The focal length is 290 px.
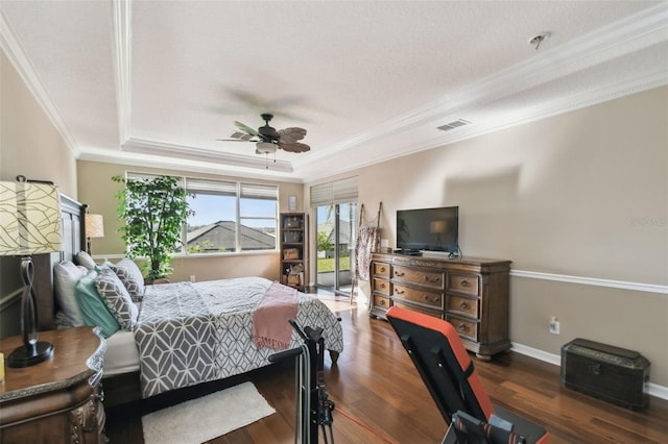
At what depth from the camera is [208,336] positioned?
2416 mm

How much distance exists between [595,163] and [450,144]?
1.60 m

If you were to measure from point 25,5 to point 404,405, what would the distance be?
3.52 metres

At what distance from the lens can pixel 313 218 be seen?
6910mm

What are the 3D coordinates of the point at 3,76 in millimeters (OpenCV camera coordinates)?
(-2069, -912, 1821)

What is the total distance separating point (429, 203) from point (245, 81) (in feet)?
9.48

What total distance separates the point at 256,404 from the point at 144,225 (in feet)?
11.7

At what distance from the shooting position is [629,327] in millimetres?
2551

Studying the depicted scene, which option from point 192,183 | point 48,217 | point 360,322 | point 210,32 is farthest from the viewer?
point 192,183

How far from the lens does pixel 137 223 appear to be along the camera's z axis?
454cm

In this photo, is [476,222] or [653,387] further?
[476,222]

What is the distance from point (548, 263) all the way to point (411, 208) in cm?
188

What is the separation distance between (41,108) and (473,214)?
4672 millimetres

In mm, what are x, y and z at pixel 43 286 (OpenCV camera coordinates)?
(-1845, 407, 1846)

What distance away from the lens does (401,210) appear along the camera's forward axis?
183 inches

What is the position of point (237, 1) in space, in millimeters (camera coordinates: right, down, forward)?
(-599, -1370, 1805)

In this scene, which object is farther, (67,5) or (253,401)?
(253,401)

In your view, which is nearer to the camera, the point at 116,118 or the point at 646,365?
the point at 646,365

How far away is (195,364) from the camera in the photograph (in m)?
2.33

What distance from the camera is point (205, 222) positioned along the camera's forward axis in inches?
234

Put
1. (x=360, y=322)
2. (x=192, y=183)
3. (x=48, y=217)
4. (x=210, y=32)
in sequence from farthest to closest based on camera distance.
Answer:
(x=192, y=183)
(x=360, y=322)
(x=210, y=32)
(x=48, y=217)

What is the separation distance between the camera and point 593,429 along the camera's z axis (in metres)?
2.05

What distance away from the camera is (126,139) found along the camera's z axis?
4.33m
